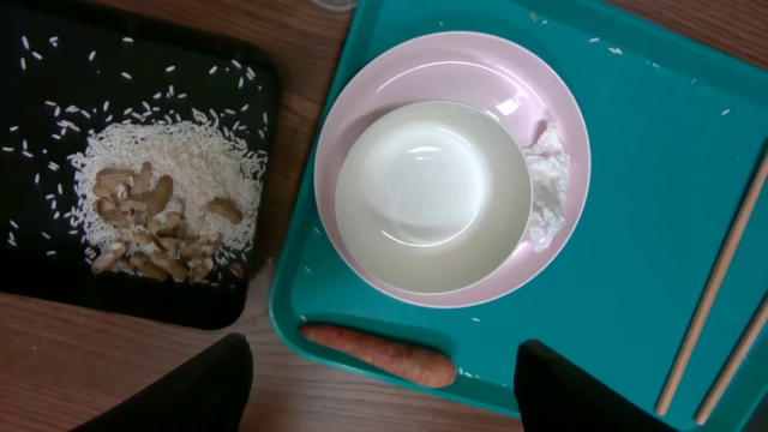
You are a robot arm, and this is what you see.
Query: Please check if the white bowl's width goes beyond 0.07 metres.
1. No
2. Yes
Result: 2.
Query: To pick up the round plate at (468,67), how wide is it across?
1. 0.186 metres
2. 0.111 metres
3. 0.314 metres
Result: 1.
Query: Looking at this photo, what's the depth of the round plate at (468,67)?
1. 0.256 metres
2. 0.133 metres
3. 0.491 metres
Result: 1.
